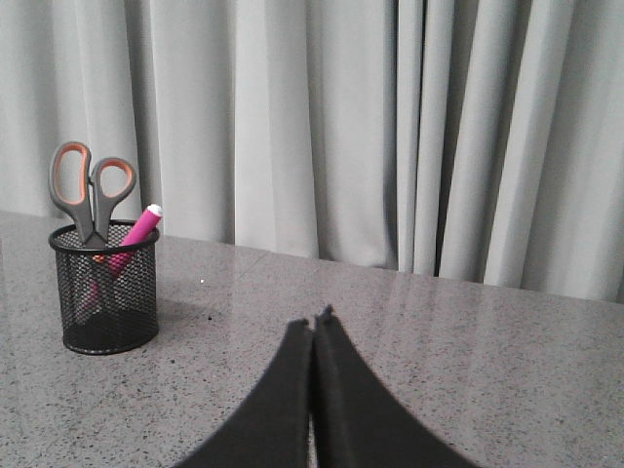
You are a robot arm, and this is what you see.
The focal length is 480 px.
<question>Estimate the real-world distance between the bin @ [105, 287] and pixel [464, 330]. In m, please.</question>
<answer>0.35</answer>
<question>Check if pixel [228, 52] is closer to camera than the bin @ [105, 287]. Yes or no?</question>
<answer>No.</answer>
<question>checking depth order, pixel [197, 209] or pixel [261, 446] nearer the camera?</question>
<answer>pixel [261, 446]</answer>
<question>I need to know which is nearer the camera, pixel [158, 39] or pixel [437, 384].</question>
<answer>pixel [437, 384]</answer>
